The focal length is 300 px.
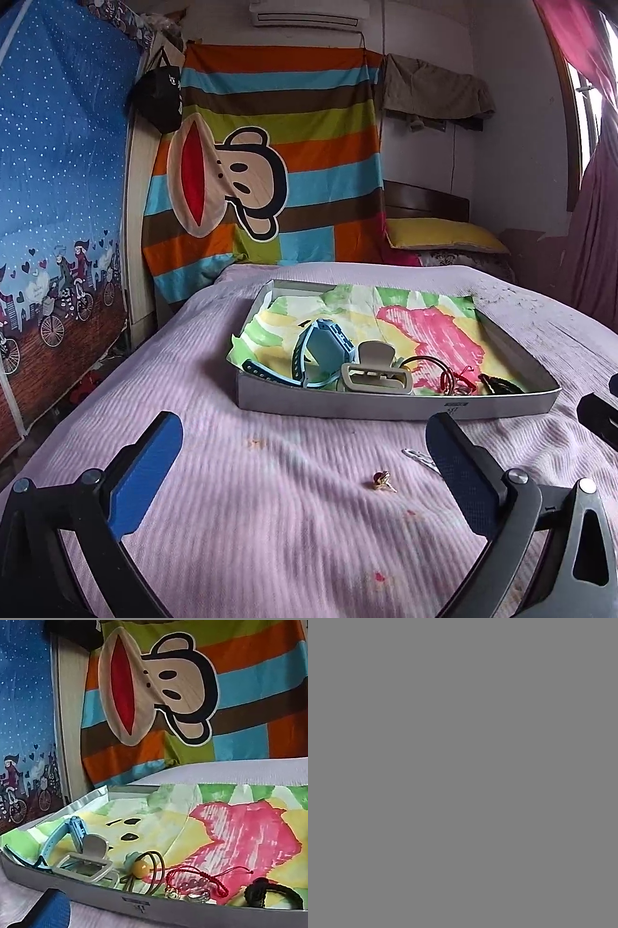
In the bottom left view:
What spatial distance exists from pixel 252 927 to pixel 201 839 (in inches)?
6.67

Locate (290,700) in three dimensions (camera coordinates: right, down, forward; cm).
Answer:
(67.5, -39.0, 136.9)

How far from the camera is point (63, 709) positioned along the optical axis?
57.57 inches

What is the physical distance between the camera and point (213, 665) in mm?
1597

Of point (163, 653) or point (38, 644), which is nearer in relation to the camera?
point (38, 644)

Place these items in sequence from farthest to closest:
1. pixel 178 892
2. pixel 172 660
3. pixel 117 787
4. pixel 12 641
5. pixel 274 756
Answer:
pixel 172 660 → pixel 274 756 → pixel 12 641 → pixel 117 787 → pixel 178 892

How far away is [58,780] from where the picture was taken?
136.8cm

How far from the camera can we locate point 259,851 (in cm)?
31.0

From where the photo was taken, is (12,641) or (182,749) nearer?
(12,641)

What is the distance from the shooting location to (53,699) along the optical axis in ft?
4.372

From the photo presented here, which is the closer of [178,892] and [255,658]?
[178,892]

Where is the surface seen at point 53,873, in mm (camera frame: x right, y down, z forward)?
(-97, 91, 260)

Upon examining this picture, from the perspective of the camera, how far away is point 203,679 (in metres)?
1.602

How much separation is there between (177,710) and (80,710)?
0.526m

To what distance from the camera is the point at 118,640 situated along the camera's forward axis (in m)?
1.588

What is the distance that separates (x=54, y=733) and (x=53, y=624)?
530 millimetres

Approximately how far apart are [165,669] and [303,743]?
33.12 inches

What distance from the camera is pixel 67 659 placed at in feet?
4.755

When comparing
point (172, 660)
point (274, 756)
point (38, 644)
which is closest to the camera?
point (38, 644)

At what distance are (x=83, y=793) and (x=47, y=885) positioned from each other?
1369 millimetres

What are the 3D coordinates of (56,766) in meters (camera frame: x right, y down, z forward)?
(-0.457, -0.041, 1.347)

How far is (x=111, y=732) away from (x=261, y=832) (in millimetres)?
1272

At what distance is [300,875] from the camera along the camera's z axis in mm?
251
